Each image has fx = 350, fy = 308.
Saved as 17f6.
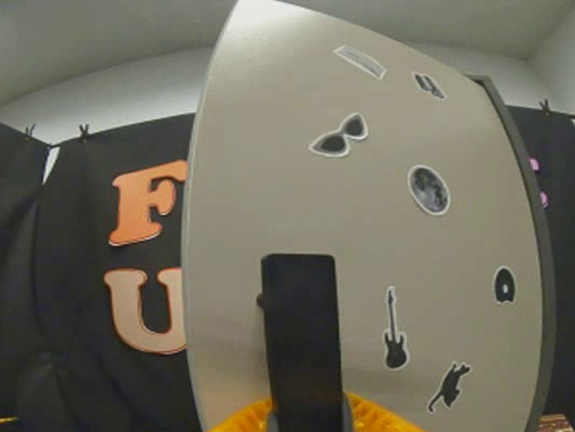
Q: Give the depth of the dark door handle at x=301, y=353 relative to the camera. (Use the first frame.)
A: The dark door handle at x=301, y=353 lies at roughly 108 mm from the camera.
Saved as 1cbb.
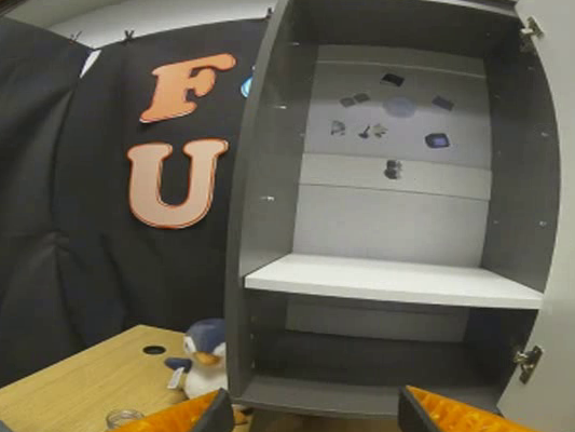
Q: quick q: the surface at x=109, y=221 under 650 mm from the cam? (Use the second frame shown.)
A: No
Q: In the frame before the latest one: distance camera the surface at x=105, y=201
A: By my estimate, the surface at x=105, y=201 is 711 mm from the camera.
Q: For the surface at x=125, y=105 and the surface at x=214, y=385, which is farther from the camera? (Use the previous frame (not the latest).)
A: Depth comparison of the surface at x=125, y=105 and the surface at x=214, y=385: the farther is the surface at x=125, y=105.
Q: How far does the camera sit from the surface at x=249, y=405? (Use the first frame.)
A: Seen from the camera, the surface at x=249, y=405 lies at a depth of 109 mm.
